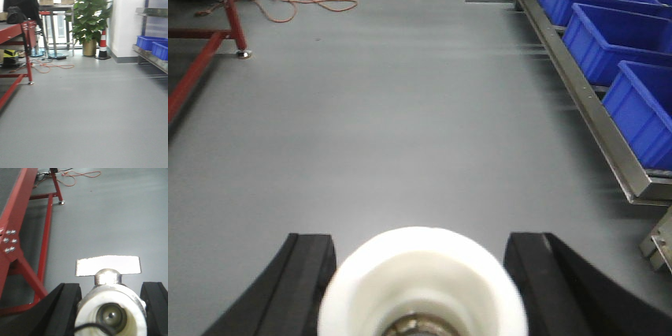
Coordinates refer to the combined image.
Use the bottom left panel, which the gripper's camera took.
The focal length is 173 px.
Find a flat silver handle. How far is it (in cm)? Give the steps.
Position in the image: (108, 266)
Edge pixels: (76, 266), (140, 263)
Apparent size = √((140 − 76)² + (266 − 263)²) = 64 px
Real size ≈ 9.2 cm
Distance from the camera = focal length × real size / apparent size = 173 × 9.2 / 64 = 24.9 cm
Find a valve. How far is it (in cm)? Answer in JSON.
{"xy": [112, 307], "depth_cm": 12.5}
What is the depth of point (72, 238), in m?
1.667
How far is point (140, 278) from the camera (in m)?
1.333
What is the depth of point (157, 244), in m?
1.550
